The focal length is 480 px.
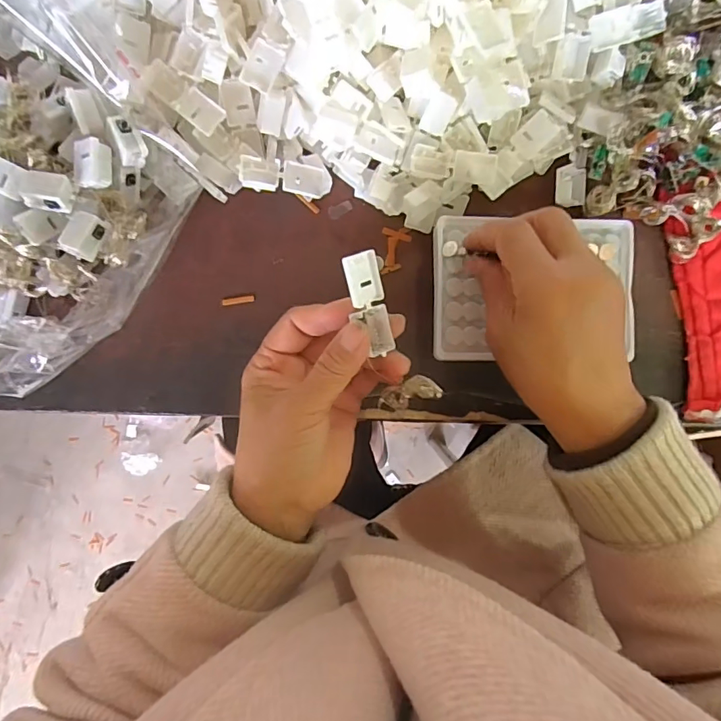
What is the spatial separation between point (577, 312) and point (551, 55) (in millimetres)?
195

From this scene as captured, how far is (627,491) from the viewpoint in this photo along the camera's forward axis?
0.249 metres

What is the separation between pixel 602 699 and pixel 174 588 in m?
0.211

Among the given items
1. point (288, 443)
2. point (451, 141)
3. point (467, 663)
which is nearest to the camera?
point (467, 663)

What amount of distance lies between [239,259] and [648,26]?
1.000 ft

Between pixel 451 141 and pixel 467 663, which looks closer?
pixel 467 663

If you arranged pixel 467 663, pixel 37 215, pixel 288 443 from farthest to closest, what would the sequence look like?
1. pixel 37 215
2. pixel 288 443
3. pixel 467 663

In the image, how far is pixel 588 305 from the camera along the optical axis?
0.787ft

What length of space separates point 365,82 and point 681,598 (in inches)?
13.47

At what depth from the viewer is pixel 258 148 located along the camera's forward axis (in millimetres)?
332

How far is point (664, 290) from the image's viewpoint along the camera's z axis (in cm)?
34.7

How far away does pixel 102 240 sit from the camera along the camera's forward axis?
0.981ft

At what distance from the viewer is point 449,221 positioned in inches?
12.64

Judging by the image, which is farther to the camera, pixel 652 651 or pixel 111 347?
pixel 111 347

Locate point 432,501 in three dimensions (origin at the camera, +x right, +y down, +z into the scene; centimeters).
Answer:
(5.9, 11.6, 39.9)

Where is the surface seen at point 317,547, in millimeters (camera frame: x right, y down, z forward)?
(-25, 112, 289)

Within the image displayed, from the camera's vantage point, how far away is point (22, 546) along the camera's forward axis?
101.6 cm

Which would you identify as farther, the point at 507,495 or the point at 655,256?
the point at 507,495

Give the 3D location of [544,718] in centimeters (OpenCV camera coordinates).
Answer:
(6.4, 12.4, 16.8)

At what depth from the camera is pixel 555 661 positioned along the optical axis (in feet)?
0.623

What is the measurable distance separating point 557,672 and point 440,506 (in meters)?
0.215

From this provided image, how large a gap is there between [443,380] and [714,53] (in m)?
0.277

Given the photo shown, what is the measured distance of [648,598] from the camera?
0.866 ft
